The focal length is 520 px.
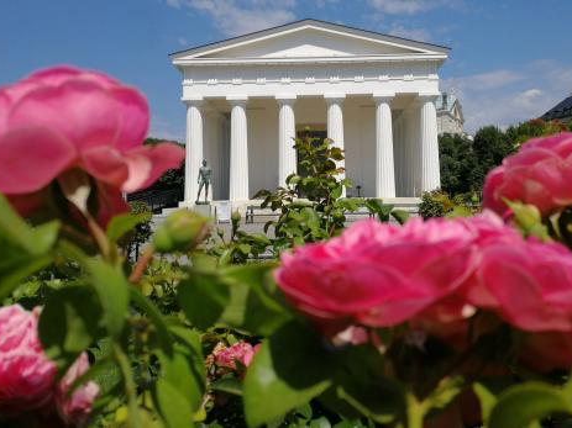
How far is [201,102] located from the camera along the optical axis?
678 inches

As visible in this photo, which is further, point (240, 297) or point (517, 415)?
point (240, 297)

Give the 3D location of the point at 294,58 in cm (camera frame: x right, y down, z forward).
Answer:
(29, -508, 1702)

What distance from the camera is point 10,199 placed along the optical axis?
30cm

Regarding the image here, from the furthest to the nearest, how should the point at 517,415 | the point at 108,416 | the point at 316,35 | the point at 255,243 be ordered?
1. the point at 316,35
2. the point at 255,243
3. the point at 108,416
4. the point at 517,415

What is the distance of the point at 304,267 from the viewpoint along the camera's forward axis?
26 centimetres

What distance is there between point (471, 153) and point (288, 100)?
626 inches

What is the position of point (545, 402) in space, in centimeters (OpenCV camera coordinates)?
(12, 9, 24)

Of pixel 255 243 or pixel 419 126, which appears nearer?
pixel 255 243

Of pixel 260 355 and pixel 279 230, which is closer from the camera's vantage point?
pixel 260 355

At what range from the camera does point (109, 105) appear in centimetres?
30

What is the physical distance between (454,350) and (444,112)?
49.4 meters

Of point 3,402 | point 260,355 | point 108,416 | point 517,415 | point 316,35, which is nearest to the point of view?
point 517,415

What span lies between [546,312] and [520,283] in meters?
0.02

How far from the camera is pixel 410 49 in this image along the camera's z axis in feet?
55.1

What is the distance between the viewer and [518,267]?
248mm

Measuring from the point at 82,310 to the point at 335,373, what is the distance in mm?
151

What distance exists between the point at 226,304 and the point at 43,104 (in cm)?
15

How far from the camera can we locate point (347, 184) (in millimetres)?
1635

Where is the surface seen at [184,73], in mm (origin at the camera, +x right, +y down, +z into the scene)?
(-3272, -4565, 17062)

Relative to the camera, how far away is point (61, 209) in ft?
1.03

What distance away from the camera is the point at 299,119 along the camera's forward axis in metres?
19.7

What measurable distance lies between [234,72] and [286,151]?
3.18m
